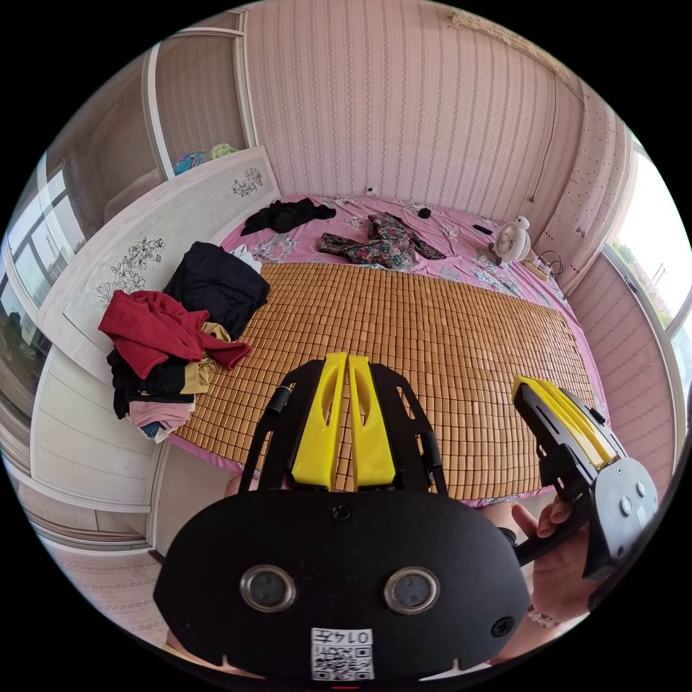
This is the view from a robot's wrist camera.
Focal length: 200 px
Input: Which lies at a shorter distance from the camera: point x=272, y=265 or point x=189, y=427?
Output: point x=189, y=427
Input: Which lies at a shorter distance from the camera: point x=488, y=445 or point x=520, y=268?
Output: point x=488, y=445
Input: Which lies at a shorter distance from the camera: point x=335, y=228 or point x=324, y=301?
Output: point x=324, y=301
Input: What's the camera depth reading for point x=221, y=426? Measure in metres. Leave out the unit.
Output: 0.548
